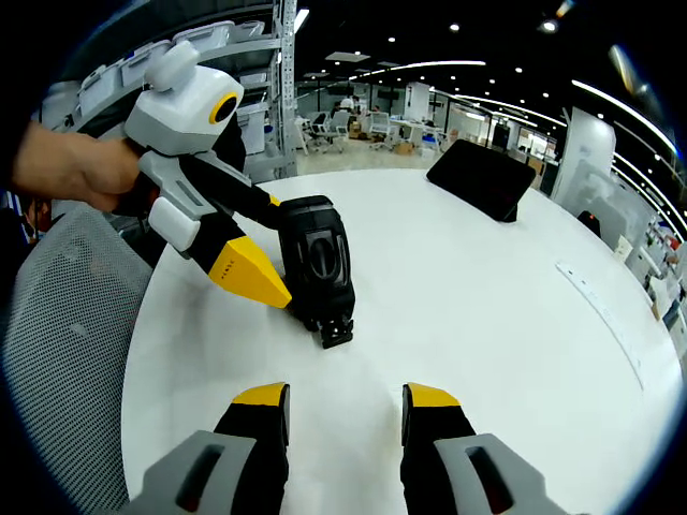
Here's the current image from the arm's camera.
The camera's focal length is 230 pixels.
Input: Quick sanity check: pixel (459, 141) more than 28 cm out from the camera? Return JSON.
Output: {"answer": true}
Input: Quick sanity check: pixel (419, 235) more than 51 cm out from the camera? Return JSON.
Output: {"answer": false}
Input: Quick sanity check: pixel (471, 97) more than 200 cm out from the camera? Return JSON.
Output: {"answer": true}
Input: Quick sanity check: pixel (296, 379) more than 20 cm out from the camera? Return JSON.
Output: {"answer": false}
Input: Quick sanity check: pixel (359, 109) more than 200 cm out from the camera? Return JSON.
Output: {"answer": true}
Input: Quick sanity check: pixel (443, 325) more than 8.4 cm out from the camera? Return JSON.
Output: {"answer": true}
